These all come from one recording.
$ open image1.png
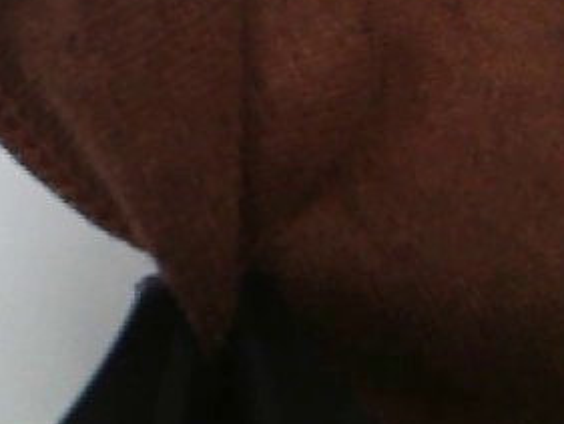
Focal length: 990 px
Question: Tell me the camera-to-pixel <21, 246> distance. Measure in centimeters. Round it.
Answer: 18

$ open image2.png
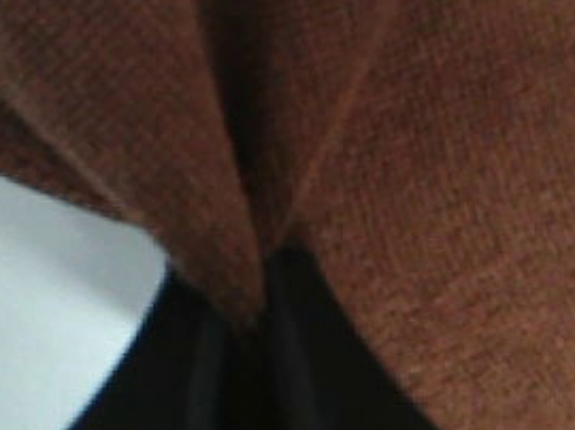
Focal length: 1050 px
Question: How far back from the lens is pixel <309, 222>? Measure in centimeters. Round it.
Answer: 13

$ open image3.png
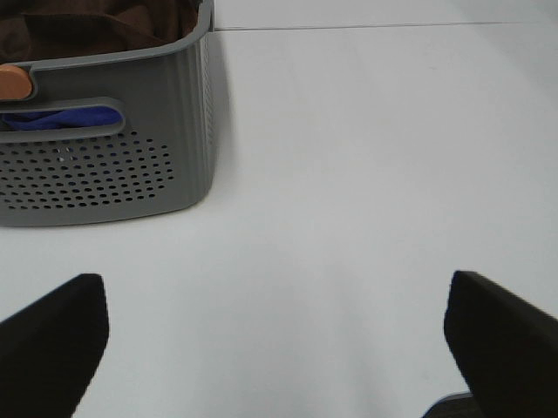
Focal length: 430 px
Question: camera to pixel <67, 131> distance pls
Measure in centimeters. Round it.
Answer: 33

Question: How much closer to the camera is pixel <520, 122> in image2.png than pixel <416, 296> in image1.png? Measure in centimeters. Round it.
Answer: 3

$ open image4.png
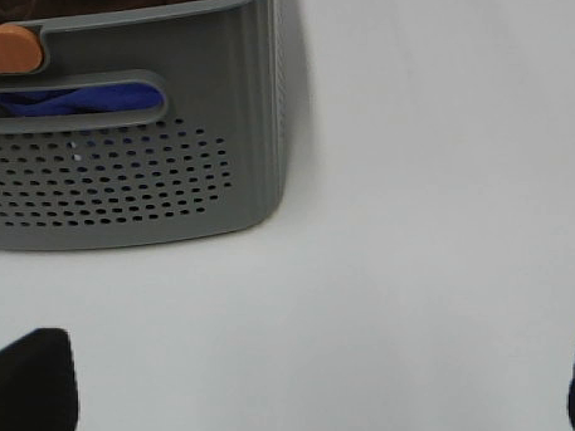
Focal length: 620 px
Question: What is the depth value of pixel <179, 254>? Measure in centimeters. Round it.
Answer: 44

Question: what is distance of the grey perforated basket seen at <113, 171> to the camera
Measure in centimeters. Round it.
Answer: 38

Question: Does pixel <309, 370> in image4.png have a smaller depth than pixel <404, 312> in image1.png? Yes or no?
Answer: No

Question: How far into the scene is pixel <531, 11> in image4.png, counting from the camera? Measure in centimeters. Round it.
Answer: 62

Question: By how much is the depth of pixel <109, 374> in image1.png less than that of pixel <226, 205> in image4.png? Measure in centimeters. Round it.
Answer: 33

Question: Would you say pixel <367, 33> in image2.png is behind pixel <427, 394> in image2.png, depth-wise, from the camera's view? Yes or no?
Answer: No

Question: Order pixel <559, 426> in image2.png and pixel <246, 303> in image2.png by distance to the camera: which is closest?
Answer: pixel <246, 303> in image2.png

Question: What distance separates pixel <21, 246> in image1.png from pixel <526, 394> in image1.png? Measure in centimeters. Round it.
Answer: 9

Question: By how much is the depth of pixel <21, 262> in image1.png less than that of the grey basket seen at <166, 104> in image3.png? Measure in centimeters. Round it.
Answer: 16

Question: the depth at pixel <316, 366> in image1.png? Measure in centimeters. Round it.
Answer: 10

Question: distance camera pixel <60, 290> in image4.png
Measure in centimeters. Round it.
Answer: 43

